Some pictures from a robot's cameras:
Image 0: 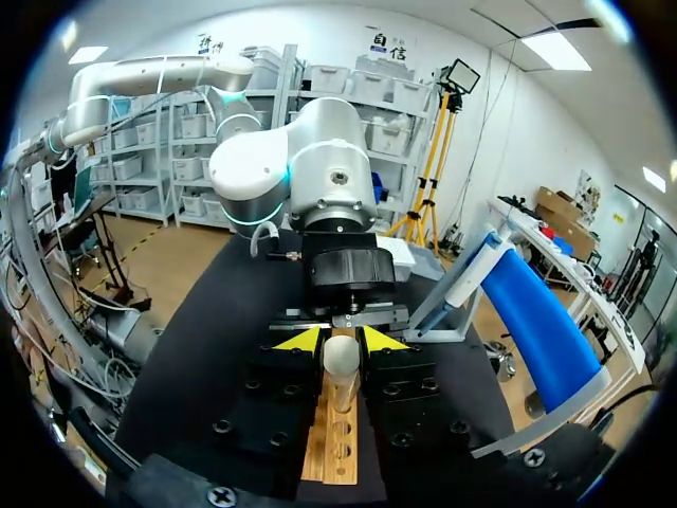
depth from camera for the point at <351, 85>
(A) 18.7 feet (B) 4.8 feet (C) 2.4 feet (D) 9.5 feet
(B) 4.8 feet
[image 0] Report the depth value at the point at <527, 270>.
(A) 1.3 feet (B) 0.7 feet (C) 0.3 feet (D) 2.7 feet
(B) 0.7 feet
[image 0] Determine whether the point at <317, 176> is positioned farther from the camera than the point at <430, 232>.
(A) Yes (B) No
(B) No
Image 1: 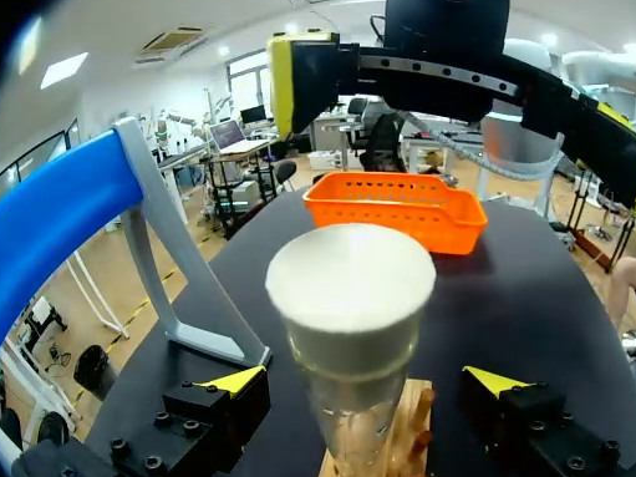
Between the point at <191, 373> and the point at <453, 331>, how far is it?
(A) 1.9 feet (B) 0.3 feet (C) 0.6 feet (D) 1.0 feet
(D) 1.0 feet
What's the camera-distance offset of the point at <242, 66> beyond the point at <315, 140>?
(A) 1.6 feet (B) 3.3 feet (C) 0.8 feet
(B) 3.3 feet
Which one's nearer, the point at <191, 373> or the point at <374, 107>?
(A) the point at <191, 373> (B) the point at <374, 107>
(A) the point at <191, 373>
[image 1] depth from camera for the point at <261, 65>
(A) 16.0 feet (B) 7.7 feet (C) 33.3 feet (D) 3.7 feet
(A) 16.0 feet
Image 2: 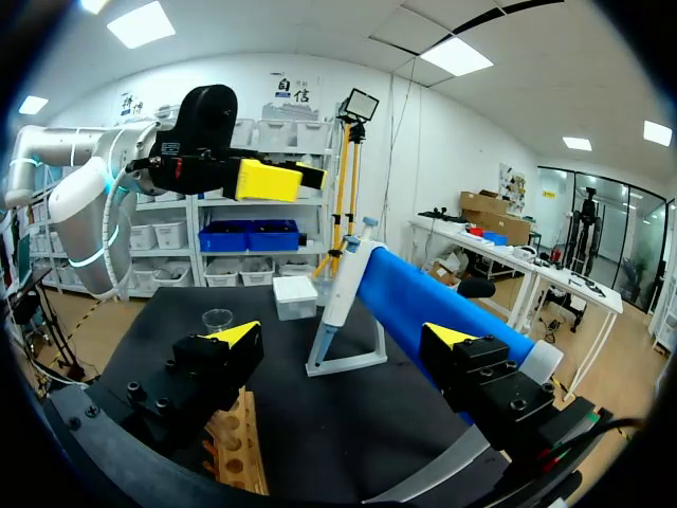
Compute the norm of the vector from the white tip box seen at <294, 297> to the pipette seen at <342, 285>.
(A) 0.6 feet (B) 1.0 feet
(B) 1.0 feet
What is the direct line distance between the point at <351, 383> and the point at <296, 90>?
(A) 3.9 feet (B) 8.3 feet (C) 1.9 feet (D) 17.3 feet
(B) 8.3 feet
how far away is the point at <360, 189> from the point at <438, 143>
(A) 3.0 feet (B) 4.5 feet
(B) 4.5 feet
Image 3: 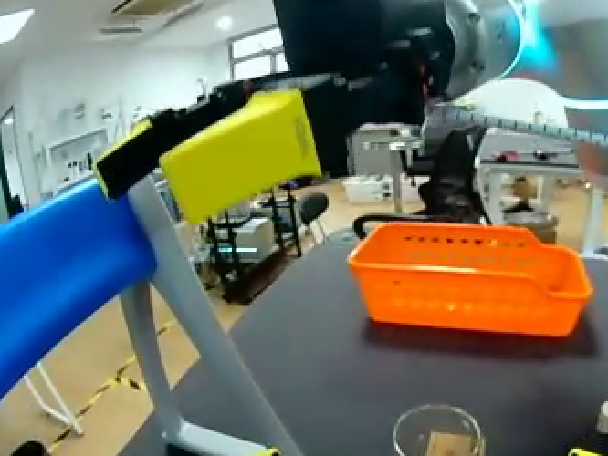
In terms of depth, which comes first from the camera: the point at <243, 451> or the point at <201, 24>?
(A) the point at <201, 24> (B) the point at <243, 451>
(B) the point at <243, 451>
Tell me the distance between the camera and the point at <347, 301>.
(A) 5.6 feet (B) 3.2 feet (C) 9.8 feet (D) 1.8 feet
(D) 1.8 feet
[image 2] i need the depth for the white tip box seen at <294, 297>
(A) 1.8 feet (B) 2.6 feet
(A) 1.8 feet
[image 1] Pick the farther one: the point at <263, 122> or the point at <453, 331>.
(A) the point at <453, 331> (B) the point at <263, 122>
(B) the point at <263, 122>
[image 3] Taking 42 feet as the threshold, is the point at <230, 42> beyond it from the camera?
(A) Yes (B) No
(B) No
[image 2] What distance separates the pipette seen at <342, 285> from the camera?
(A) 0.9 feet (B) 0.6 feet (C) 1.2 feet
(A) 0.9 feet
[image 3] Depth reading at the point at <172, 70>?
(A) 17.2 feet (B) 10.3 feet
(A) 17.2 feet
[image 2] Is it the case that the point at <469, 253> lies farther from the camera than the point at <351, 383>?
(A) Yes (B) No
(A) Yes
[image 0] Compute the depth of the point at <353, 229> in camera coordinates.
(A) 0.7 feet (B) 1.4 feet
(A) 0.7 feet
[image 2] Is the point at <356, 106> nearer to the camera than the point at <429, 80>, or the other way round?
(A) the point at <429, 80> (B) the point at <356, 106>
(B) the point at <356, 106>
